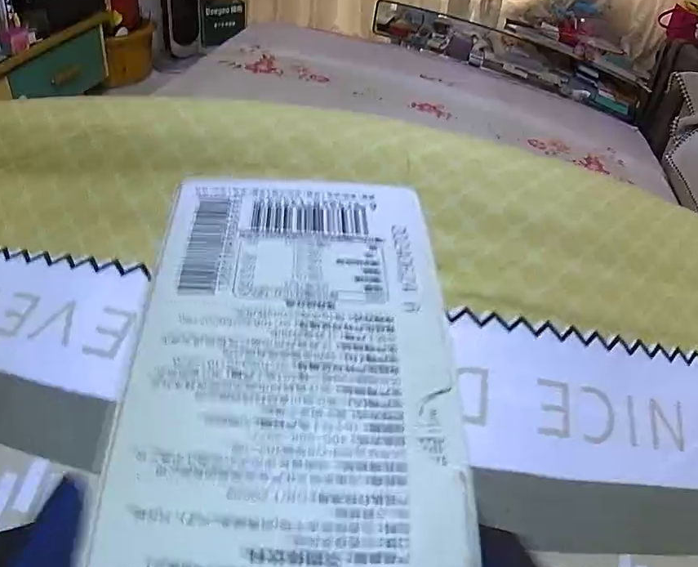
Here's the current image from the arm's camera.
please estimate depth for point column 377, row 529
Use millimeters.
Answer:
83 millimetres
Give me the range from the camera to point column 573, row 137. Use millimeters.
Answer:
1647 millimetres
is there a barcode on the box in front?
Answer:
yes, there's a barcode near the top end of the box.
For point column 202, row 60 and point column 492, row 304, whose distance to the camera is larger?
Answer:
point column 202, row 60
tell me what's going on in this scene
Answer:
a pale box covered in small printed text is held up close to the camera, over a yellow-green patterned cloth with a white lettered band and a dark zigzag line. behind it is a pale surface with red flowers, with a green drawer unit on the left and a cluttered shelf at the back.
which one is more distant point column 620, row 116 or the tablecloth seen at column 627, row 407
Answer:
point column 620, row 116
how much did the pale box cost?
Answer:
i can't tell what it cost from the photo.
